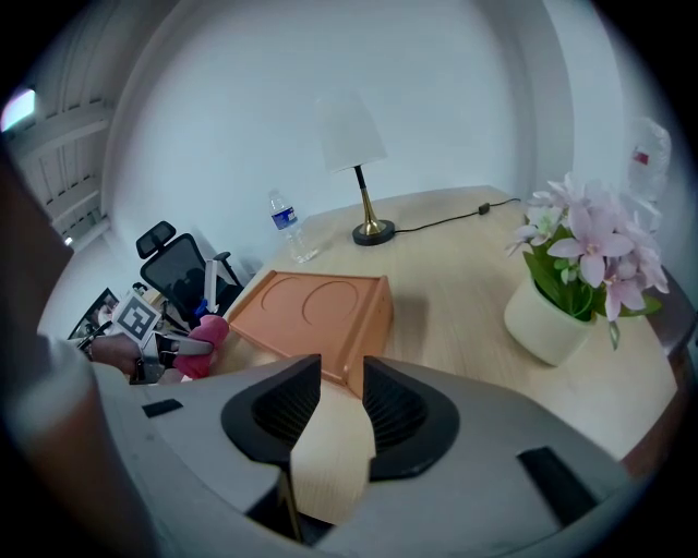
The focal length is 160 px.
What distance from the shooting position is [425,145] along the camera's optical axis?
1.937 feet

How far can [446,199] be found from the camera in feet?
1.870

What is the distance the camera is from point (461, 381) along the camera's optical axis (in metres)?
0.064

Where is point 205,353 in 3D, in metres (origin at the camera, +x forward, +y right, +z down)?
(0.246, -0.278, 0.152)

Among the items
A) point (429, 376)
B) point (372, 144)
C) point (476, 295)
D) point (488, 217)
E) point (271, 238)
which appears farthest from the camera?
point (271, 238)

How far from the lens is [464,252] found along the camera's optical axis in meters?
0.320

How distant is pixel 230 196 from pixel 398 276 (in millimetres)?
1179

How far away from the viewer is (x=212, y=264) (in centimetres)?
99.5

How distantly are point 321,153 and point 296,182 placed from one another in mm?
209

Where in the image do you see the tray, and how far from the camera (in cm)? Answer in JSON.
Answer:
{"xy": [311, 310], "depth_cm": 22.3}

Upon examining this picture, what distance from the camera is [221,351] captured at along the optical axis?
0.291 m

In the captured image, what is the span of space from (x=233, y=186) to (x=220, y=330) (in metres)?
1.004

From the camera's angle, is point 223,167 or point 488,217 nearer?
point 488,217

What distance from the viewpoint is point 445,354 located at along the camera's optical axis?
186 millimetres

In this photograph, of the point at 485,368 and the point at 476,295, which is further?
the point at 476,295

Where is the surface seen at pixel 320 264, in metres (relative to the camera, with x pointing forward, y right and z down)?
(0.454, -0.075, -0.034)

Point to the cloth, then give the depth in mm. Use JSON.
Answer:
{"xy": [206, 334], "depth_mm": 264}

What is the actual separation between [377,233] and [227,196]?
1.088 metres

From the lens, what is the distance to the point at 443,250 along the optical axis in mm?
348
